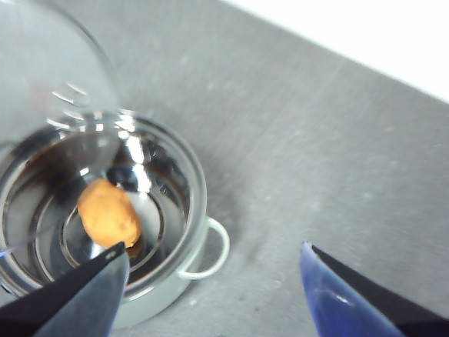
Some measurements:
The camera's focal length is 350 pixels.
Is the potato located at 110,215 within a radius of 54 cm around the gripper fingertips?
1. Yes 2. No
1
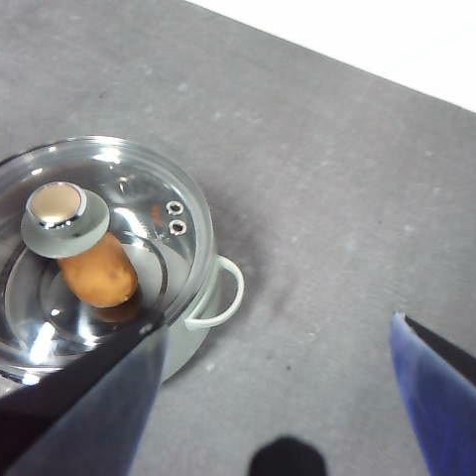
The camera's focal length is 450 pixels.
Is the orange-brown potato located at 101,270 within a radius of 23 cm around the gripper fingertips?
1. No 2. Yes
1
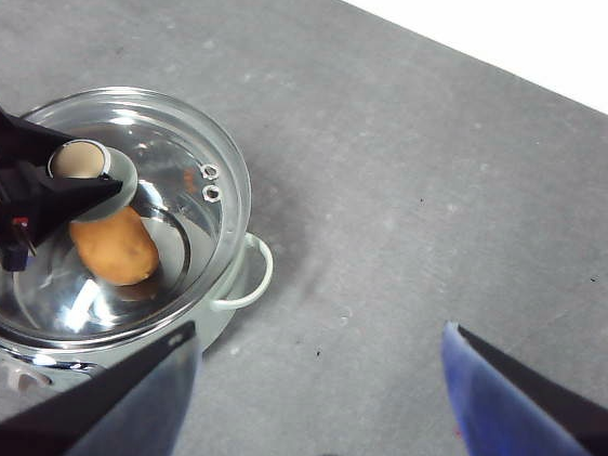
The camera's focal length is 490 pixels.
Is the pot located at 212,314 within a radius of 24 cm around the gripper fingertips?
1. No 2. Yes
1
